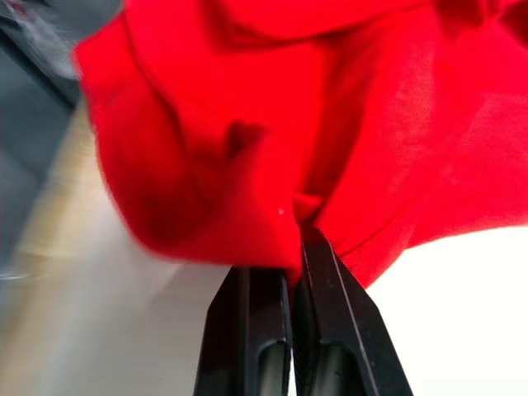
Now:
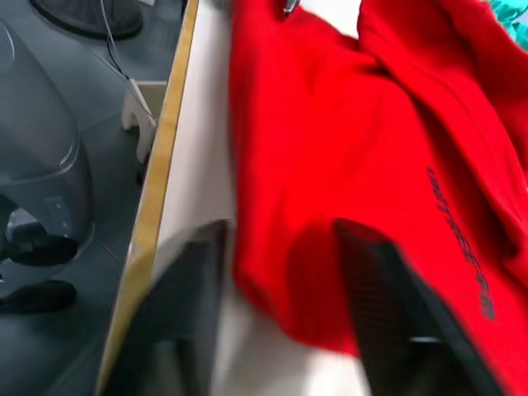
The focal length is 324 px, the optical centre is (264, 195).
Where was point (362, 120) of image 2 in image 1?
out of view
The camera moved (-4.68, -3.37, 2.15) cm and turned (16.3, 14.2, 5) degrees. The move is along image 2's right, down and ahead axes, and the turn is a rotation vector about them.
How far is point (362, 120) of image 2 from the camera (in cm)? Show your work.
Same point in image 1: out of view, so can't triangulate
Depth by eye ≈ 14.8 cm
